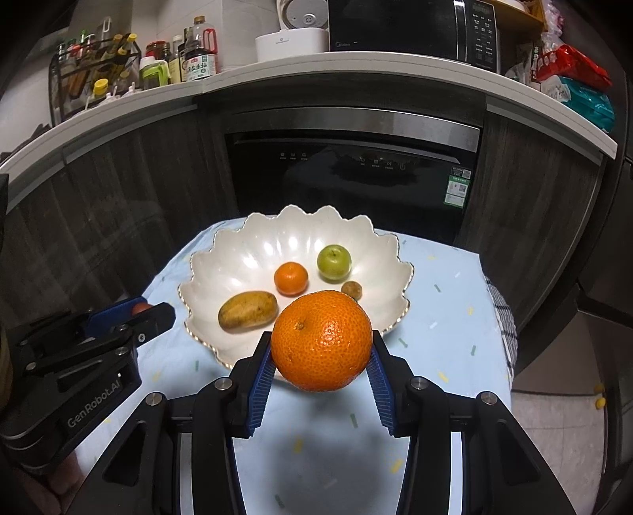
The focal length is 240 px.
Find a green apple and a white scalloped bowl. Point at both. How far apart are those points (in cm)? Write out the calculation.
Green apple: pixel (335, 260), depth ~ 32.2 cm
White scalloped bowl: pixel (242, 260), depth ~ 36.3 cm
Difference across the image ~ 13.9 cm
Depth difference = 36.3 - 32.2 = 4.1 cm
Straight-line distance = sqrt(difference across the image**2 + depth difference**2) = sqrt(13.9**2 + 4.1**2) = 14.5 cm
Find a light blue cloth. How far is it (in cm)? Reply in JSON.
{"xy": [321, 453], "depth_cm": 18.5}
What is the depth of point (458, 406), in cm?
6.7
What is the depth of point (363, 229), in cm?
35.6
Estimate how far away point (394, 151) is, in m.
0.419
